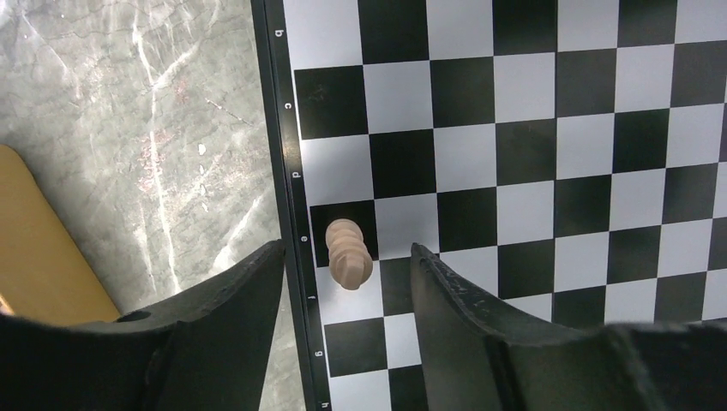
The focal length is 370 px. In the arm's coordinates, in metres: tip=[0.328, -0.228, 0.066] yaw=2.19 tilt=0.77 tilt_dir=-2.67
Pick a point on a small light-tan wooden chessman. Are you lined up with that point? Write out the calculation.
Small light-tan wooden chessman: pixel (349, 259)
Spot straight below the gripper: (347, 251)
Offset right in the picture ≈ 0.000 m
Offset up in the picture ≈ 0.001 m
Picture right, in the arm's axes = (cos(yaw), sin(yaw)) = (cos(2.19), sin(2.19)) = (-0.580, 0.814)
Picture up, in the arm's axes = (-sin(yaw), cos(yaw)) = (-0.814, -0.580)
Move = offset right × picture right + offset up × picture up = 0.000 × (-0.580, 0.814) + 0.001 × (-0.814, -0.580) = (-0.001, -0.001) m
Target = tip + move = (0.328, -0.228) + (-0.001, -0.001) = (0.327, -0.229) m
Distance to move = √((-0.001)² + (-0.001)²) = 0.001 m
Lined up (within 0.02 m)? 0.001 < 0.02, so yes
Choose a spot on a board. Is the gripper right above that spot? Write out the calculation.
Board: pixel (501, 128)
Spot straight below the gripper: (347, 251)
Offset right in the picture ≈ 0.079 m
Offset up in the picture ≈ 0.053 m
Picture right, in the arm's axes = (cos(yaw), sin(yaw)) = (cos(2.19), sin(2.19)) = (-0.580, 0.814)
Picture up, in the arm's axes = (-sin(yaw), cos(yaw)) = (-0.814, -0.580)
Move = offset right × picture right + offset up × picture up = 0.079 × (-0.580, 0.814) + 0.053 × (-0.814, -0.580) = (-0.089, 0.034) m
Target = tip + move = (0.328, -0.228) + (-0.089, 0.034) = (0.239, -0.194) m
Distance to move = √((-0.089)² + 0.034²) = 0.095 m
Lined up (within 0.02 m)? 0.095 ≥ 0.02, so no
